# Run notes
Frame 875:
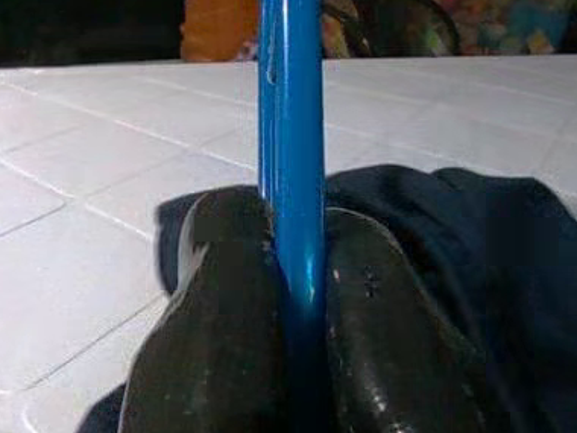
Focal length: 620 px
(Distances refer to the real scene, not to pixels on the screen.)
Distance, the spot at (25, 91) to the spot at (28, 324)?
I get 44.5 centimeters.

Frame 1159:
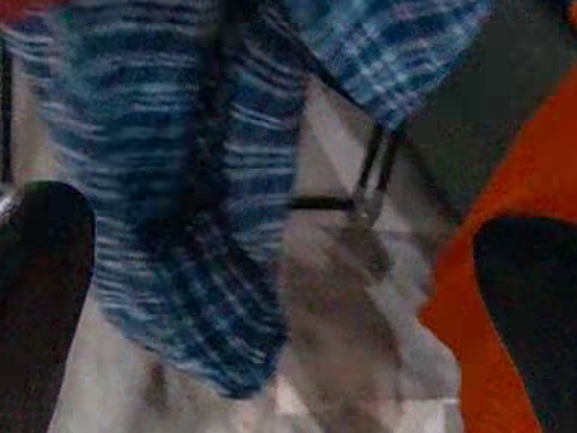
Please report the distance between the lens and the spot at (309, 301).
It's 90.6 centimeters away.

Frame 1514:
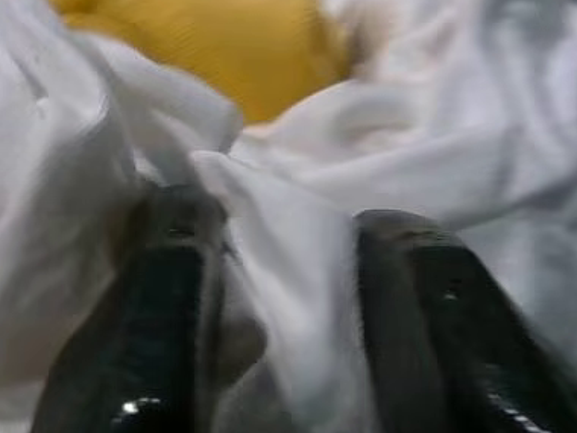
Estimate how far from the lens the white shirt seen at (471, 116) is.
Estimated at 14.5 centimeters.

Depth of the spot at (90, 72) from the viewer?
I'd estimate 8.8 centimeters.

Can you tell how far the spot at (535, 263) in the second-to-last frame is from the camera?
8.7 centimeters.

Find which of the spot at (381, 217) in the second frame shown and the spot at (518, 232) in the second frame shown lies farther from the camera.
That would be the spot at (381, 217) in the second frame shown.

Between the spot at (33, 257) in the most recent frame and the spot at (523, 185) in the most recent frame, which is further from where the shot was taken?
The spot at (523, 185) in the most recent frame is deeper.

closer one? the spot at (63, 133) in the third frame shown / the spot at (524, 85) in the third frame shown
That's the spot at (63, 133) in the third frame shown.

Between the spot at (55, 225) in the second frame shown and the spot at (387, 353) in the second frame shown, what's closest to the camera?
The spot at (55, 225) in the second frame shown is in front.

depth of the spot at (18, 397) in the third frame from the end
I'd say 23.9 centimeters.

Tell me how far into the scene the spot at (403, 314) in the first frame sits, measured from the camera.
6.7 centimeters from the camera.

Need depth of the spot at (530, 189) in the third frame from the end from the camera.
Somewhere near 18.8 centimeters.

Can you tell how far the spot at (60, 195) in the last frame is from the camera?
I'd say 8.0 centimeters.

